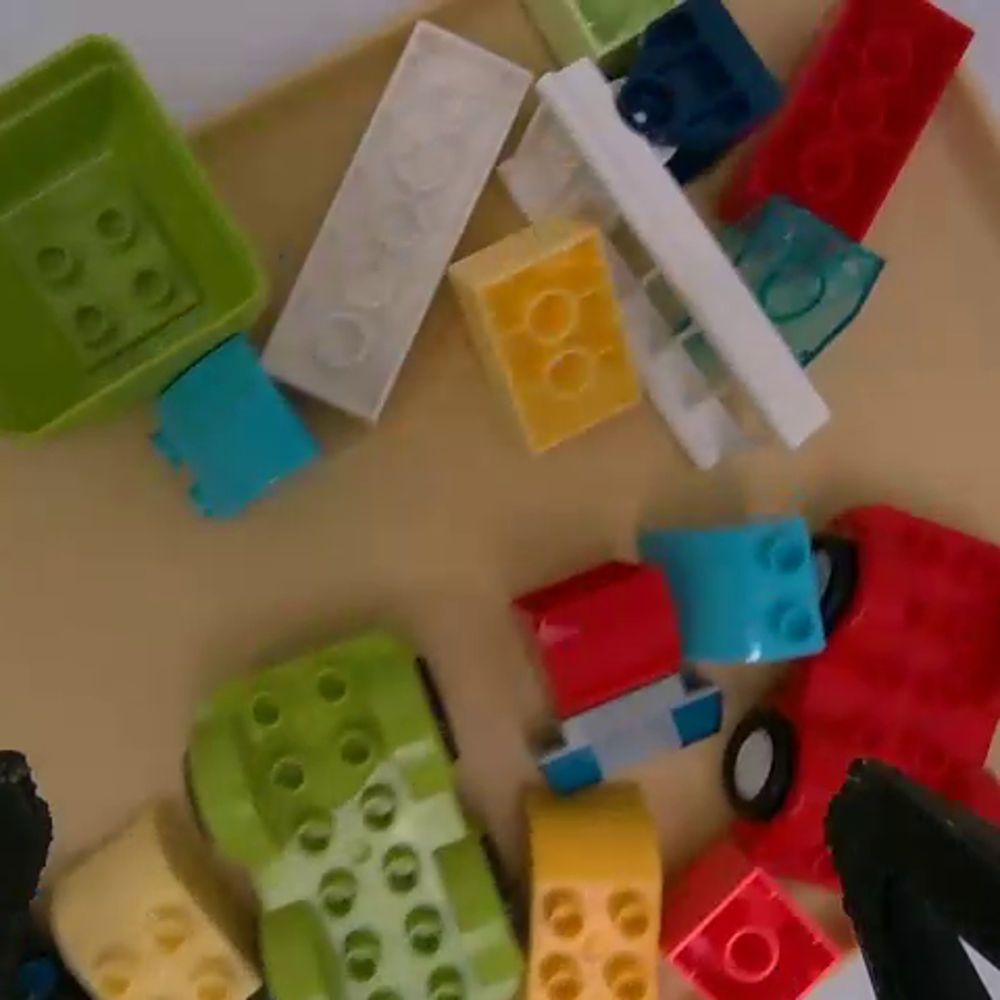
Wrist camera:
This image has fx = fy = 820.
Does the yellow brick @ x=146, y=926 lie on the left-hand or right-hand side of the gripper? left
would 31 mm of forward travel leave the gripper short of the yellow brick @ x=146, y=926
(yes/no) yes
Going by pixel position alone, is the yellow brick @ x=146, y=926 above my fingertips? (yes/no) no
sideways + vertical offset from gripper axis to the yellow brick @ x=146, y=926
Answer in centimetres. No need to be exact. 7 to the left, 10 down
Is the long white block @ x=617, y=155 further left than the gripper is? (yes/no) no
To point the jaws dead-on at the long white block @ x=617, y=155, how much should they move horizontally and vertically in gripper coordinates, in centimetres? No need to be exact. 4 to the right, 6 up
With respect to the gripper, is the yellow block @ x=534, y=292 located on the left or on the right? right
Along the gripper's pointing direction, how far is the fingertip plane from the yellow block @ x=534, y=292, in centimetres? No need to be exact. 12
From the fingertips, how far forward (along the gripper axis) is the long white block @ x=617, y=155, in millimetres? 122
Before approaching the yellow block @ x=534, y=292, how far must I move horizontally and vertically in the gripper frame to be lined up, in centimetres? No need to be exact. 2 to the right, 4 up
